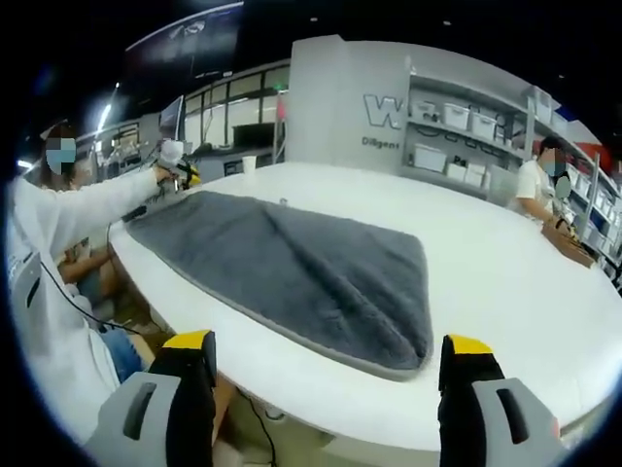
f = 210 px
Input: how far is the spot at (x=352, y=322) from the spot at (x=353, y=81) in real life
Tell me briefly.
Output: About 3035 mm, straight-line.
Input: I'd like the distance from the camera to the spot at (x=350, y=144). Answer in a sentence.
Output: The spot at (x=350, y=144) sits about 2625 mm away.
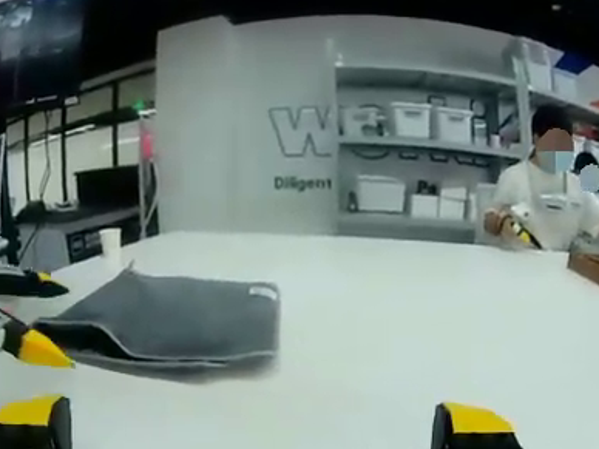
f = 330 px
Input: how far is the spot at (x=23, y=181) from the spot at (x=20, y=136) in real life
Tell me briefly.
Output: About 728 mm, straight-line.
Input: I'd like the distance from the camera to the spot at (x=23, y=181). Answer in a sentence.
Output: The spot at (x=23, y=181) sits about 3585 mm away.
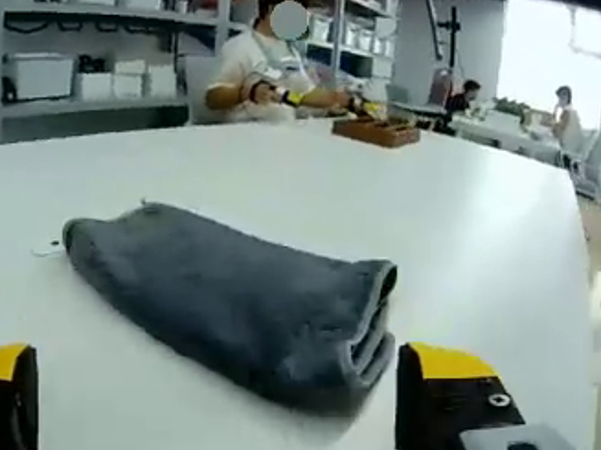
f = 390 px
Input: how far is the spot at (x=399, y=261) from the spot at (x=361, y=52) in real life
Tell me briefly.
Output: About 3997 mm, straight-line.
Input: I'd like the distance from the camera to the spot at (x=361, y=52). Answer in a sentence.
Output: The spot at (x=361, y=52) sits about 3978 mm away.
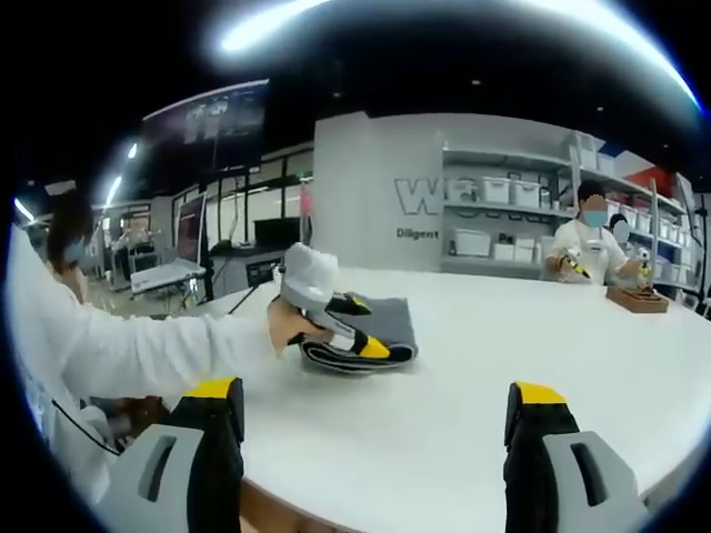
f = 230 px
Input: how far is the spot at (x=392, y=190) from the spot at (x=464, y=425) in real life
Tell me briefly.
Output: About 2875 mm, straight-line.
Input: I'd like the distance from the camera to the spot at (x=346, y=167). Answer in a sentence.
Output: The spot at (x=346, y=167) sits about 2766 mm away.
